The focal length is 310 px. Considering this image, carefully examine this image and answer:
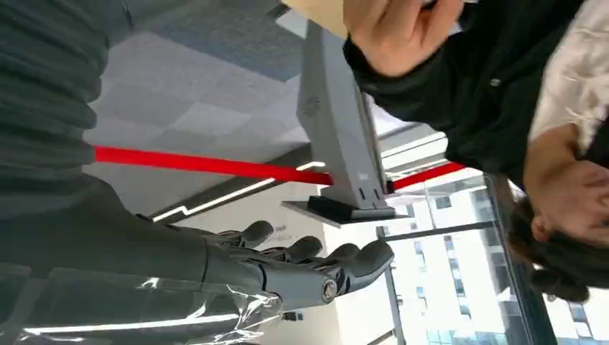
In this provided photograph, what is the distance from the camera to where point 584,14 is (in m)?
0.546

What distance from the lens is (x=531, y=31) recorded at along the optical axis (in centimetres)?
58.4

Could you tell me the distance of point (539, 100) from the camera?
61.4 centimetres

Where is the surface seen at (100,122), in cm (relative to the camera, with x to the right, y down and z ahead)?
(-158.3, -40.6, 238.9)

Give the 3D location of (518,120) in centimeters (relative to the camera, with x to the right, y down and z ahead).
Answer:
(45.1, -11.5, 65.1)

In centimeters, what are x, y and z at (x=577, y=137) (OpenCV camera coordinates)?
(54.3, -7.4, 61.3)

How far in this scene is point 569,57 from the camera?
1.897 feet

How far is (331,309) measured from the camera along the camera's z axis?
10.691ft

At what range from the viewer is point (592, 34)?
55.9 centimetres

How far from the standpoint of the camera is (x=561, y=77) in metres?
0.592

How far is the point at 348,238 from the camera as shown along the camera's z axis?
3750 mm

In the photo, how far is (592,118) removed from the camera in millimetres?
606
